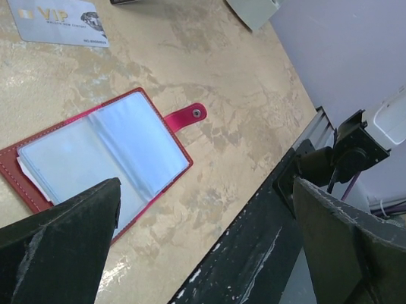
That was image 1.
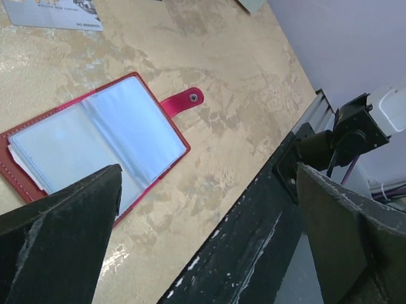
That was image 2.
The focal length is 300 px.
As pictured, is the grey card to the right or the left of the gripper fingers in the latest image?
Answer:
left
